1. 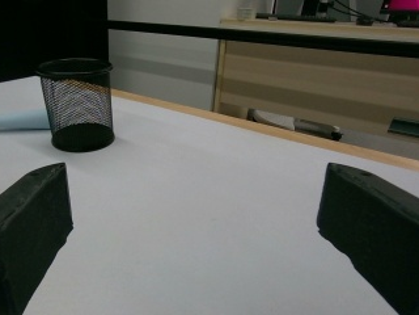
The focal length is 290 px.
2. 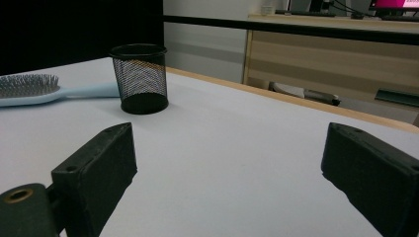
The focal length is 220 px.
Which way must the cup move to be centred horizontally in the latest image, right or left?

Right.

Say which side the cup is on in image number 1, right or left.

Left.

